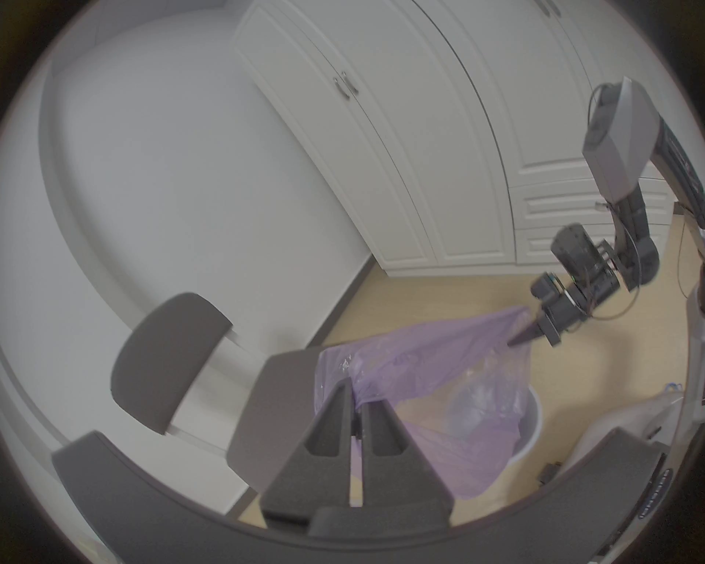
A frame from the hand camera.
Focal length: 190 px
**between the point at (219, 297) and the point at (264, 264) which is further from camera**
The point at (264, 264).

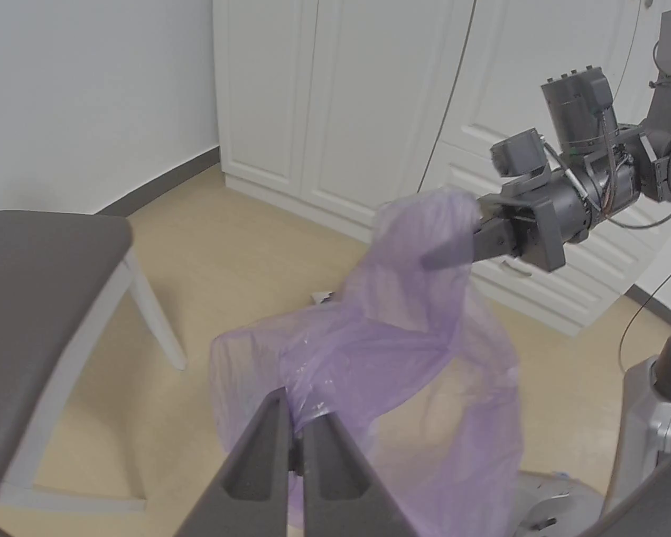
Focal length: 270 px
**between the point at (229, 80) and the point at (413, 413) which is further from camera**
The point at (229, 80).

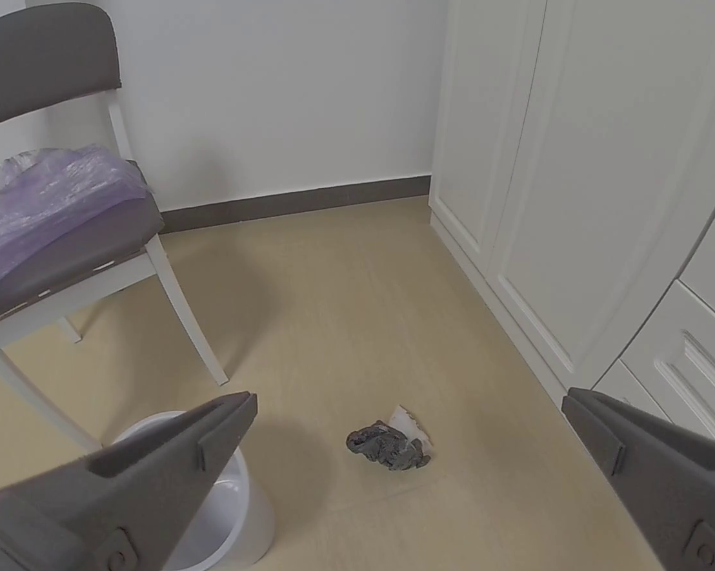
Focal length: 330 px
**between the point at (332, 230) and the point at (360, 503) which is further from camera**
The point at (332, 230).

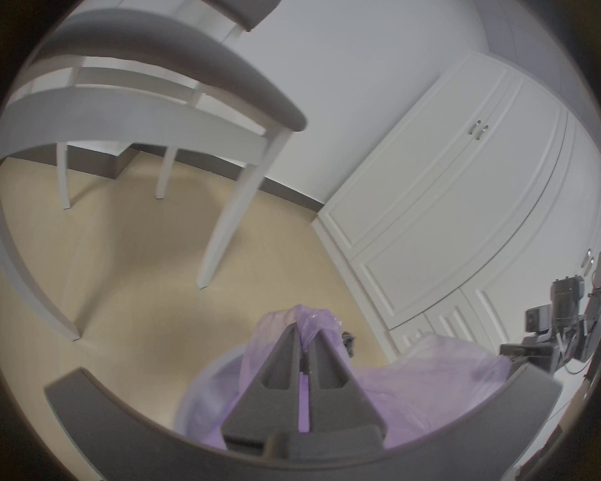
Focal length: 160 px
**between the point at (420, 297) and the point at (364, 328) which is further from camera**
The point at (364, 328).

